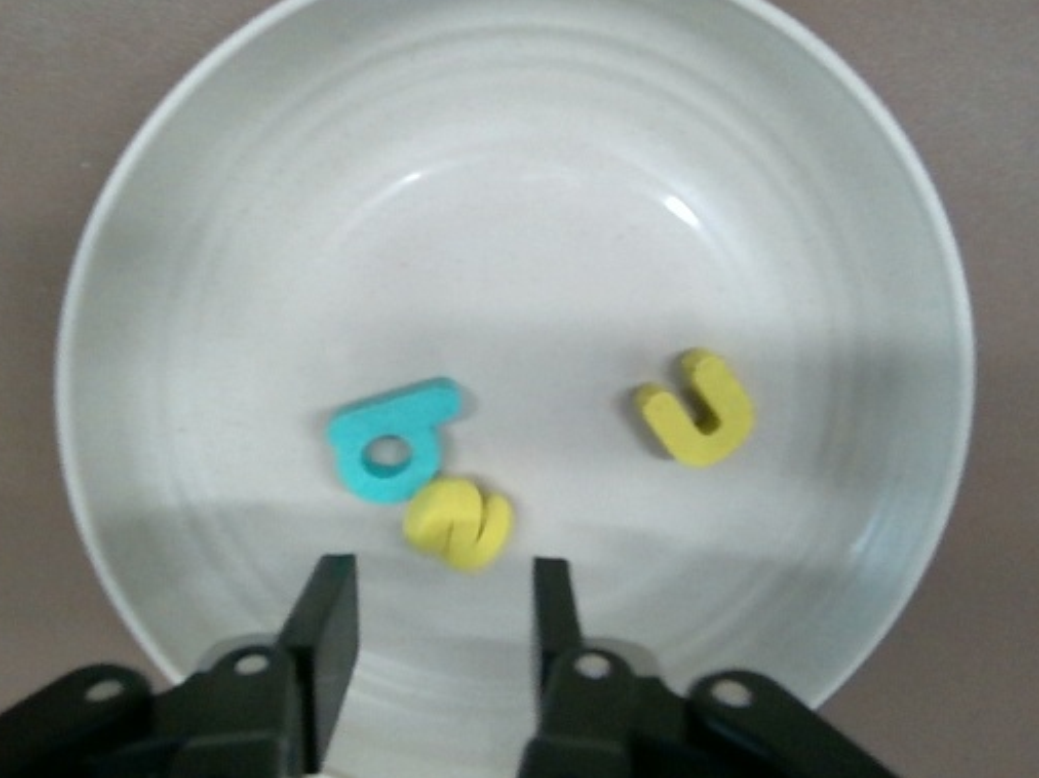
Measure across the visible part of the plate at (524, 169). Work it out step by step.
Physical size: about 19.6 cm
Opposite edges: (71, 497), (944, 221)
Apparent size = sqrt((944 - 71)^2 + (497 - 221)^2) = 916 px
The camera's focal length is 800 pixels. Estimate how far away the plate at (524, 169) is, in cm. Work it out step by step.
Depth = focal length * physical size / apparent size = 800 * 19.6 / 916 = 17.1 cm
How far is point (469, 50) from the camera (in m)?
0.172
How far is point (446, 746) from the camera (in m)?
0.201
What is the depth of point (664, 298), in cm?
18.9
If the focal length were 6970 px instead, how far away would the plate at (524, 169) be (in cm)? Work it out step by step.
Depth = focal length * physical size / apparent size = 6970 * 19.6 / 916 = 149.1 cm
